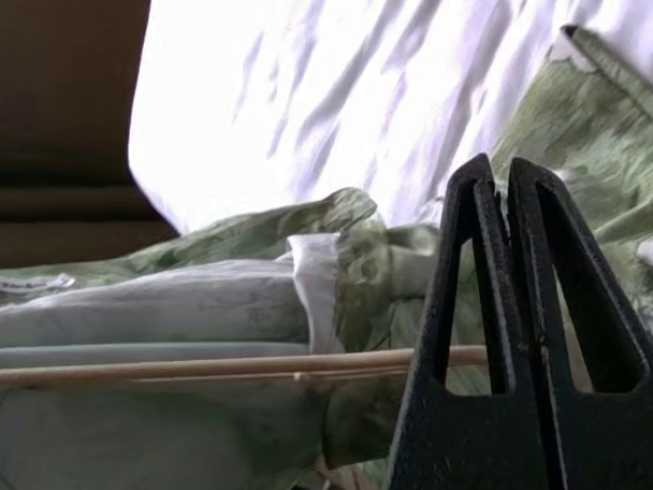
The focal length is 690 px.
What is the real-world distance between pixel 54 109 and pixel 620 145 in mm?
1359

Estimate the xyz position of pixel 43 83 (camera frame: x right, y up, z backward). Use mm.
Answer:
(-547, 322, -1460)

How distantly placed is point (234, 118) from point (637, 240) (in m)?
0.43

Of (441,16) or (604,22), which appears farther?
(441,16)

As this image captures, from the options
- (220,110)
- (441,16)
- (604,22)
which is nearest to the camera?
(604,22)

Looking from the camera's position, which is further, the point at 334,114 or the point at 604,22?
the point at 334,114

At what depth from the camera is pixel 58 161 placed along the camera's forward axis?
60.26 inches

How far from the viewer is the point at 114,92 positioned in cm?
155.6

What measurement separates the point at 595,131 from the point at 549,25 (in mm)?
81

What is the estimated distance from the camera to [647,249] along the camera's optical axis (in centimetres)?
31.9

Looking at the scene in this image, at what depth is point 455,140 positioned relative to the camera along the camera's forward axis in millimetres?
445

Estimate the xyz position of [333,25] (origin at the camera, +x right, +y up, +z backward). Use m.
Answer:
(0.007, 0.175, -0.549)

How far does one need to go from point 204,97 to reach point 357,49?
0.702 ft

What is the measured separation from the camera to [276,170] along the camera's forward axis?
24.34 inches

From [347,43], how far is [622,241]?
11.42 inches

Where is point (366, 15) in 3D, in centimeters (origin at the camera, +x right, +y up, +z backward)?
(3.1, 17.5, -52.1)

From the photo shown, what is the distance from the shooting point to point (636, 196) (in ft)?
1.09

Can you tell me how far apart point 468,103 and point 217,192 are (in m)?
0.33

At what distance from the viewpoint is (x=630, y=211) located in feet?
1.08

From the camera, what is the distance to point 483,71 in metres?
0.43

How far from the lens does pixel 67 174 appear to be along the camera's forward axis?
5.084 ft

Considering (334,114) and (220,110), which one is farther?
(220,110)

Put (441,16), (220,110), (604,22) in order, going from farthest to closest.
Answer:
1. (220,110)
2. (441,16)
3. (604,22)
